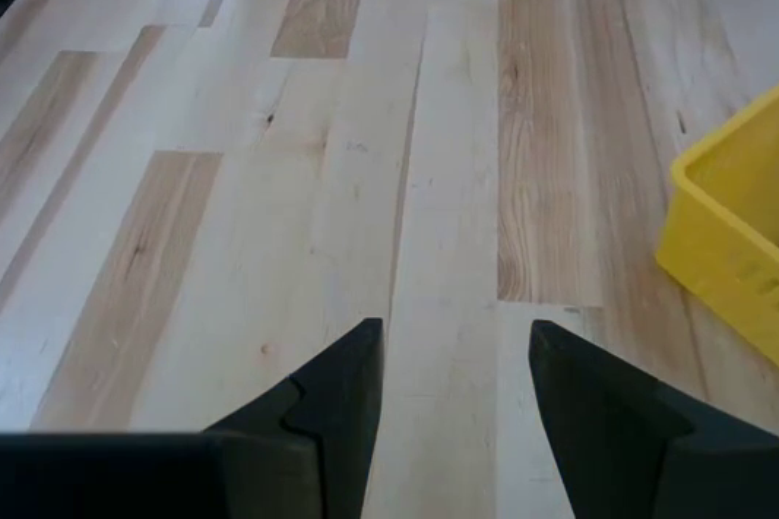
How much left-right adjustment before the fingers are lined up with the yellow tray at (763, 271), in millimeters? No need to be exact.
100 mm right
Along the line the hand is pointing, how far ahead of the fingertips does the yellow tray at (763, 271) lie, in millimeters? No need to be exact.
around 43 mm
